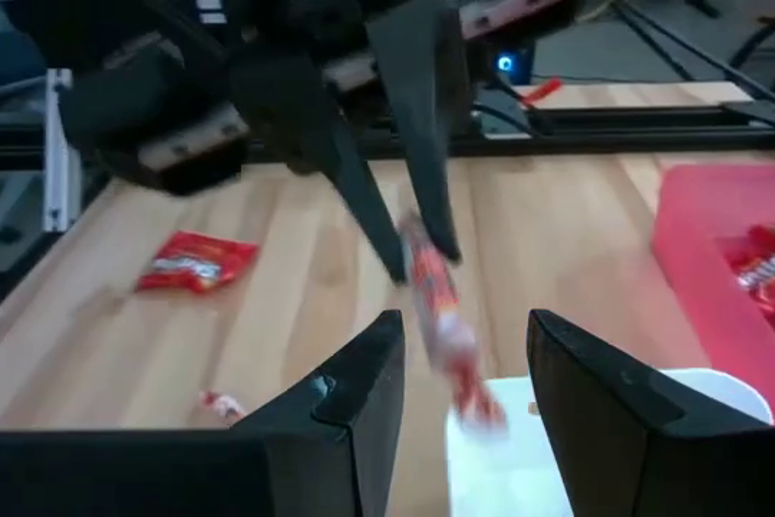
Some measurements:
Measured left/right from the fingertips, the shiny red candy packet at column 198, row 263 sits 200 mm left.
The remaining forward travel before the fingers are even with the shiny red candy packet at column 198, row 263 is 252 mm.
